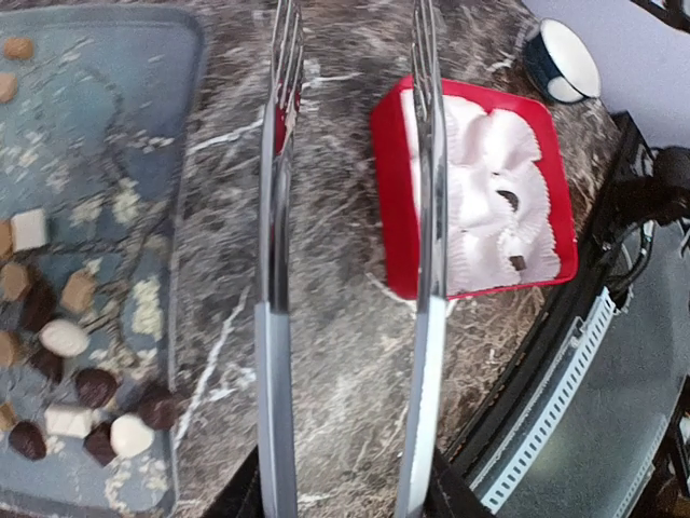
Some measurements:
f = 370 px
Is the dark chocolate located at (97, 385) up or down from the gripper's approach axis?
down

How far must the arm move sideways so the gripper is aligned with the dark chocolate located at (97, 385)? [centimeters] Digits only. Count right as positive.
-17.2

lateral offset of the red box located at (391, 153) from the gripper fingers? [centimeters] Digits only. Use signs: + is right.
+4.1

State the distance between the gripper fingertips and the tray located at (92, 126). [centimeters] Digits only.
29.5

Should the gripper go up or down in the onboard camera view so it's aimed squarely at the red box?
up

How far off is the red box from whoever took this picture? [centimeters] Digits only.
28.4

